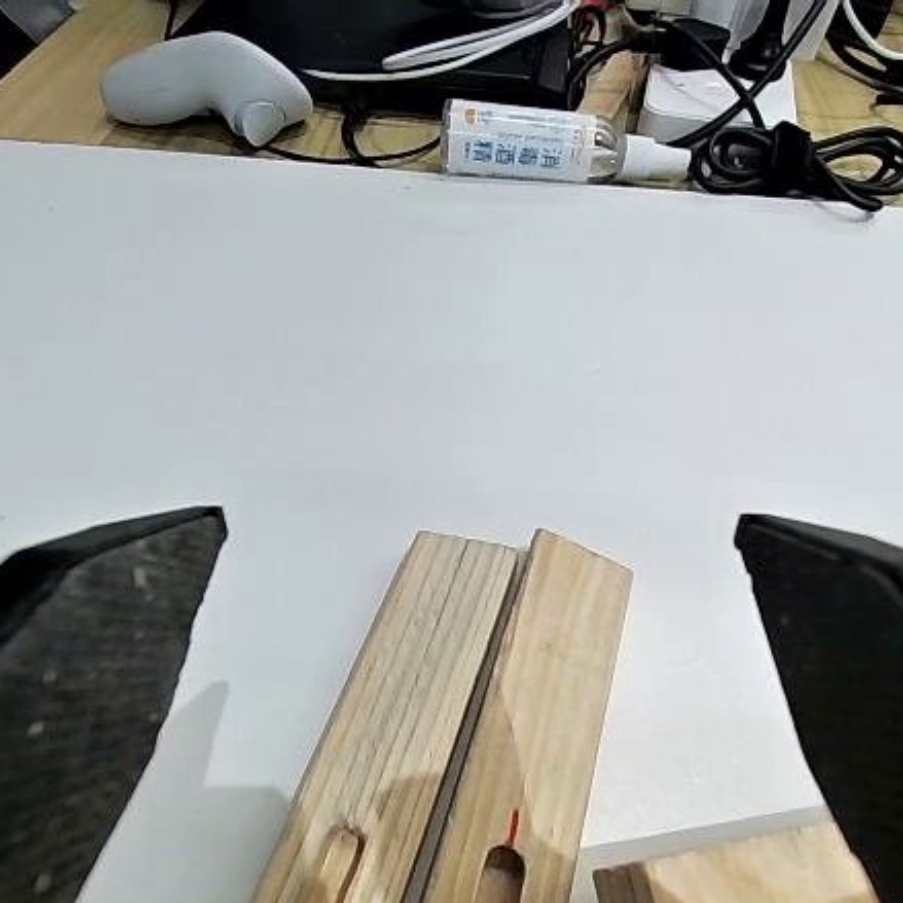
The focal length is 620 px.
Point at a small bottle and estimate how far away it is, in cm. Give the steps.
Pixel: (496, 142)
Edges: (443, 135), (687, 162)
Size in the image = √((687 - 443)² + (162 - 135)²) = 245 px
Physical size ≈ 13.9 cm
Depth = focal length × physical size / size in the image = 620 × 13.9 / 245 = 35.2 cm
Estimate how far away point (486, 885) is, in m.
0.159
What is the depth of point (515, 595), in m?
0.205
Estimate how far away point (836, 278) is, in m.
0.321
